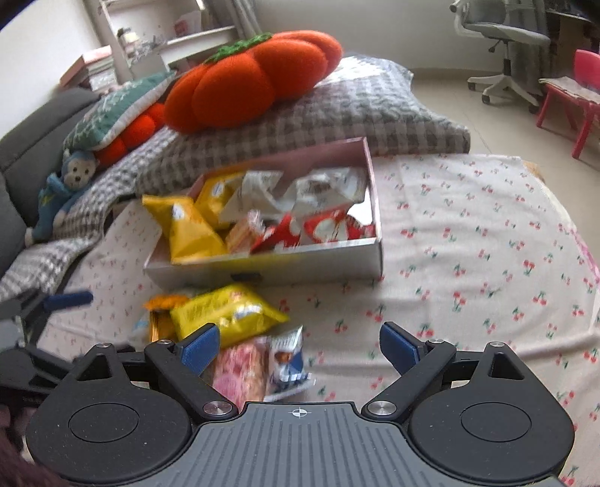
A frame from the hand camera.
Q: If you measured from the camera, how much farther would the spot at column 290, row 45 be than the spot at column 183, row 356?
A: 271 millimeters
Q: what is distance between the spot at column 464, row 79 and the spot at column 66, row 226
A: 2469 millimeters
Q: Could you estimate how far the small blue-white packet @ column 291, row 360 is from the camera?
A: 193 millimeters
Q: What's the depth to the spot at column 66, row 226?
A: 538 millimeters
